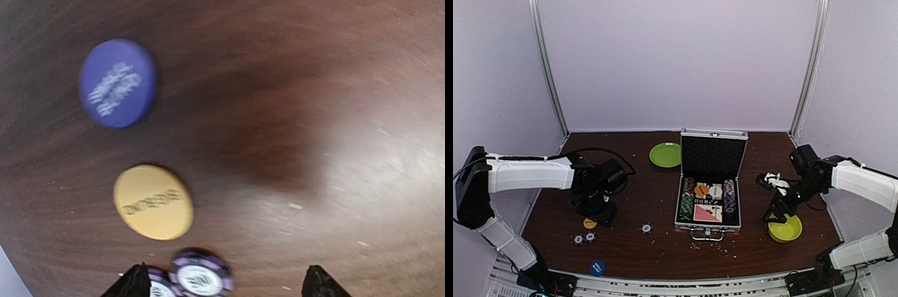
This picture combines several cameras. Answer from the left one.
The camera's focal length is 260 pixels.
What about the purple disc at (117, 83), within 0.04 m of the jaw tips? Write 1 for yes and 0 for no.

0

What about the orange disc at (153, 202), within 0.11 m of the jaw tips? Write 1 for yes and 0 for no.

1

